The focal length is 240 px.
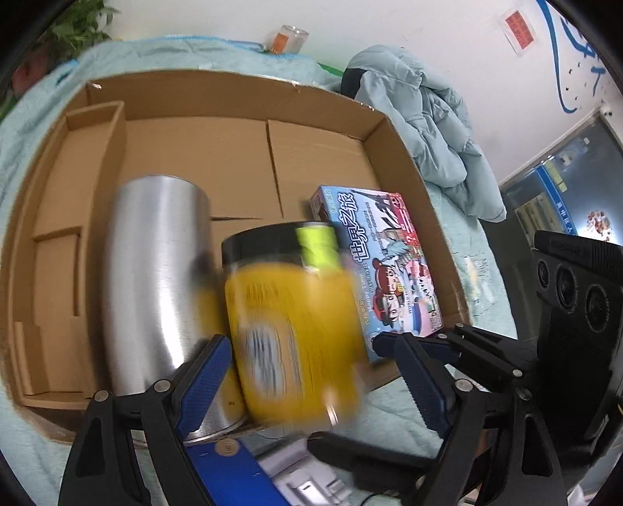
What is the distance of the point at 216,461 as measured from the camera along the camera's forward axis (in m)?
0.115

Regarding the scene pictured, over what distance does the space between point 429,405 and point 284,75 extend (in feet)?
2.039

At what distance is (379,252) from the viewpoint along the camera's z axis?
0.258m

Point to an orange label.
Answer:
(279, 43)

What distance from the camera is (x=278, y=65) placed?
429 mm

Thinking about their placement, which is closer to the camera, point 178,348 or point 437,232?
point 178,348

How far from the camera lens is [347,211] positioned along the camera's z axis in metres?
0.256

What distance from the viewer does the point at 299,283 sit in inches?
5.18

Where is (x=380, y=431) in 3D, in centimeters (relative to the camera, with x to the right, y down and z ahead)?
(7.9, 18.2, 22.0)

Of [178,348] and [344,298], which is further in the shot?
[344,298]

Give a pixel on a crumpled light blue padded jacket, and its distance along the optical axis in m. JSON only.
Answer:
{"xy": [436, 129], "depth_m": 0.381}

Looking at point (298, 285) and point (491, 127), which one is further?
point (491, 127)

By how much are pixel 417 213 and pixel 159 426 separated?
349mm

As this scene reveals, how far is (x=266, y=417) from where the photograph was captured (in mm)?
122

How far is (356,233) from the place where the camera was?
252 millimetres

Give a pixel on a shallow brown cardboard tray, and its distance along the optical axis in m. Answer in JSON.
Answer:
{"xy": [218, 148], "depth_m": 0.254}

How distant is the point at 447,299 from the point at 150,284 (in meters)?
0.313

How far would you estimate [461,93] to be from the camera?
757mm

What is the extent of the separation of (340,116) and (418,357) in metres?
0.364

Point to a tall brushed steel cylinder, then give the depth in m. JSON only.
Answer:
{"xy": [156, 280], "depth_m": 0.114}

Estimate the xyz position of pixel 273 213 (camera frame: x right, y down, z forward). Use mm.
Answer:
(-40, -63, 257)

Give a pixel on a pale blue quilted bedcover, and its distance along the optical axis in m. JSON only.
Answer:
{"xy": [460, 249], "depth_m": 0.435}
